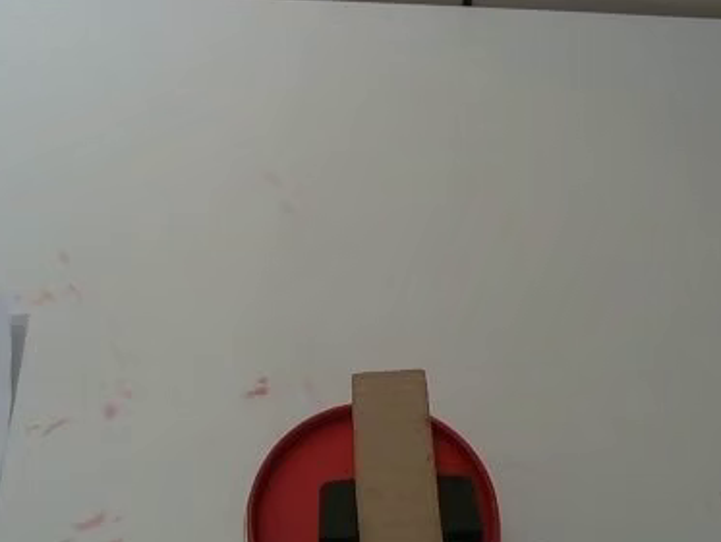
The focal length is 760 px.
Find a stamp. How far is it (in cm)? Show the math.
Location: (395, 481)
Opposite edges: (356, 487), (436, 482)
Apparent size = √((436 − 356)² + (487 − 482)²) = 80 px
Real size ≈ 1.7 cm
Depth = focal length × real size / apparent size = 760 × 1.7 / 80 = 16.1 cm
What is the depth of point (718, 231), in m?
0.273
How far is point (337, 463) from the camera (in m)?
0.212
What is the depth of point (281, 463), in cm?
21.3
